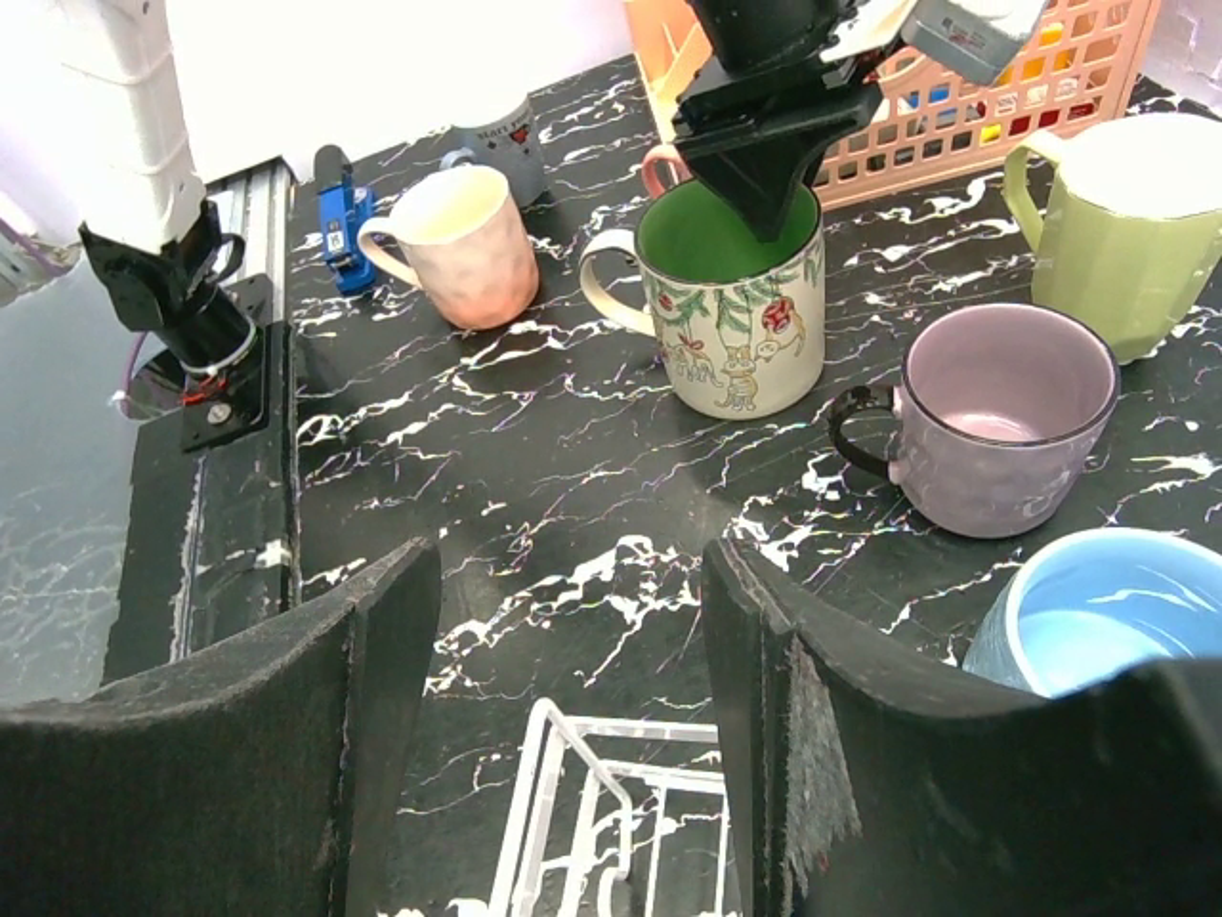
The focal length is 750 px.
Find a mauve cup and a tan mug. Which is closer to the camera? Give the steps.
Mauve cup: pixel (1003, 402), depth ≈ 39.2 cm
Tan mug: pixel (455, 228), depth ≈ 55.2 cm
Depths: 39.2 < 55.2
Closer: mauve cup
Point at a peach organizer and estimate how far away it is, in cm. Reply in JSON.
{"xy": [940, 125], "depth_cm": 52.4}
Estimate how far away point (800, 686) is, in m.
0.082
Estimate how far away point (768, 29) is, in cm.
30.9
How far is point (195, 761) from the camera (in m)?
0.056
